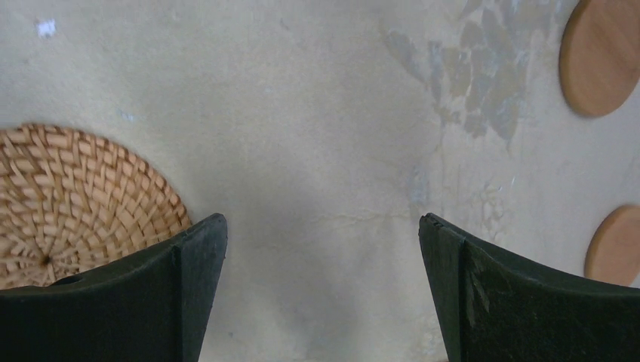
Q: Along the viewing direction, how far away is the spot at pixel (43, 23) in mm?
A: ~115 millimetres
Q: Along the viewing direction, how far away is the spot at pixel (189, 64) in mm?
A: ~136 millimetres
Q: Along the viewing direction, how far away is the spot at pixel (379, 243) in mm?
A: ~194 millimetres
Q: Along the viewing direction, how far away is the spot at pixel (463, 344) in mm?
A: ~103 millimetres
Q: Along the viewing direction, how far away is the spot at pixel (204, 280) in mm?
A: ~120 millimetres
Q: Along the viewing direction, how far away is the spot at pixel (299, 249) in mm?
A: ~175 millimetres
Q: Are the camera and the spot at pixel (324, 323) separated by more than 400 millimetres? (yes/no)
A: No
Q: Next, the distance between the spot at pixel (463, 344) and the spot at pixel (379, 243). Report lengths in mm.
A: ~94 millimetres
